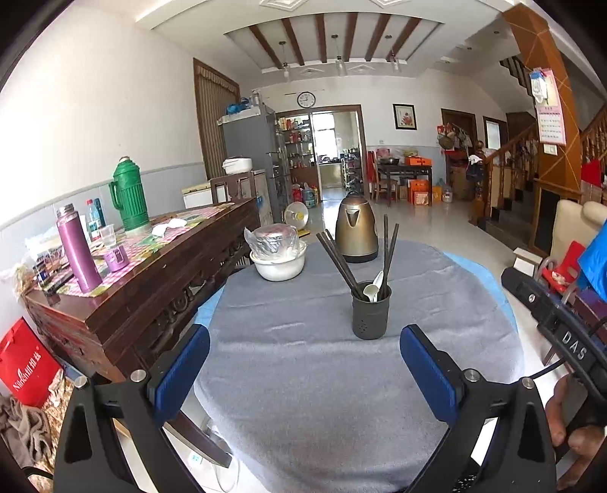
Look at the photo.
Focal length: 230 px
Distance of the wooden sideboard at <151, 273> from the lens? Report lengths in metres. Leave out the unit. 0.448
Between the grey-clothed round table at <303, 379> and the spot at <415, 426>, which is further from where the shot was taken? grey-clothed round table at <303, 379>
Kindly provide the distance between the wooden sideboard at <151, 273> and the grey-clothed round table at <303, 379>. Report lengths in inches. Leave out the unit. 15.5
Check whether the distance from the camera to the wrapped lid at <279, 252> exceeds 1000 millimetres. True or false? False.
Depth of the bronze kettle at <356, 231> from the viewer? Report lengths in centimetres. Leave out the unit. 73.1
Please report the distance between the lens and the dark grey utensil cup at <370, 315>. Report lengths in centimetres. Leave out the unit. 41.9
